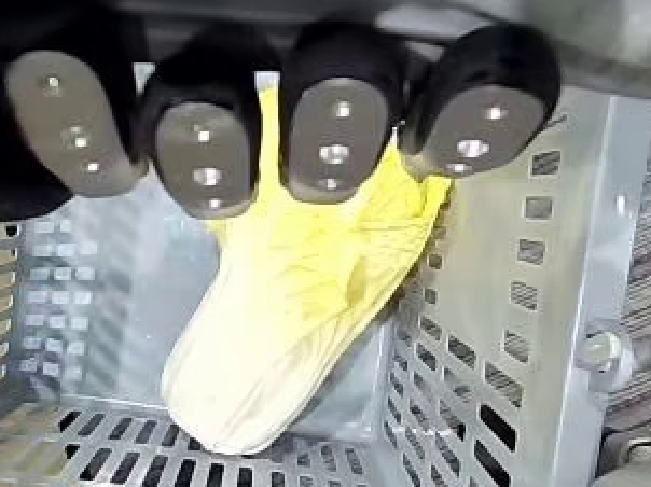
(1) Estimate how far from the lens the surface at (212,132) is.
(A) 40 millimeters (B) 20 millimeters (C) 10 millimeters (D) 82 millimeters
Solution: (D) 82 millimeters
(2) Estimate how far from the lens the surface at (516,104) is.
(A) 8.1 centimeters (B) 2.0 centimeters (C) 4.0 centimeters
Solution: (A) 8.1 centimeters
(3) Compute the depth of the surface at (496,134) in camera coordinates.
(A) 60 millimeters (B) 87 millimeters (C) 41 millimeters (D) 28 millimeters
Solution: (B) 87 millimeters
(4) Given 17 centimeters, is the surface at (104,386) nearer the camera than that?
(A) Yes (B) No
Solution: (B) No
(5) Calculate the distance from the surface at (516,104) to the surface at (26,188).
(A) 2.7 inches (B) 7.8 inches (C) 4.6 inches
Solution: (A) 2.7 inches
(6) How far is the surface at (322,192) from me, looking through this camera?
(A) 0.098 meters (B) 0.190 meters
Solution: (A) 0.098 meters
